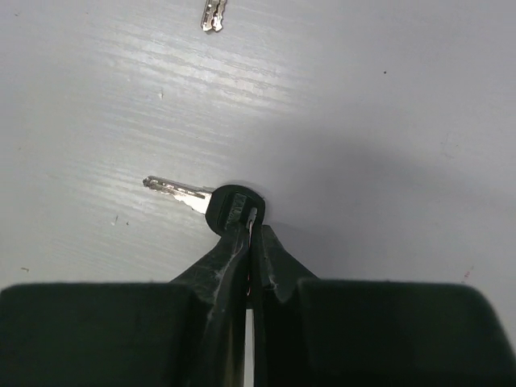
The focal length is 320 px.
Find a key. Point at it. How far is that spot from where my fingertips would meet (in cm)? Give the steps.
Where the fingertips would meet: at (250, 230), depth ≈ 14.9 cm
Key: at (196, 197), depth ≈ 16.4 cm
Ahead = object depth - fingertip depth = 16.4 - 14.9 = 1.5 cm
Right of the fingertips ≈ -2.8 cm
Down from the fingertips ≈ -1.5 cm
Straight-line distance = √(ahead² + right² + down²) = √(1.5² + (-2.8)² + (-1.5)²) = 3.5 cm
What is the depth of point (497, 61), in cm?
14.6
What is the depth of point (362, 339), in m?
0.030
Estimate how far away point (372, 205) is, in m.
0.161
